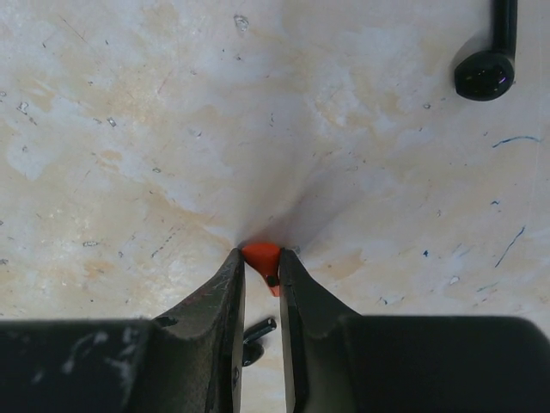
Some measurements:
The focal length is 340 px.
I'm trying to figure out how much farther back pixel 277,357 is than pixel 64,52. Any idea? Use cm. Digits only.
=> 9.1
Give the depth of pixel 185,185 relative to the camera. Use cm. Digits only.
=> 13.0
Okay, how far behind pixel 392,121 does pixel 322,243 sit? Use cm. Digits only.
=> 2.9
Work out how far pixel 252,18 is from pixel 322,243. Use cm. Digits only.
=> 9.1
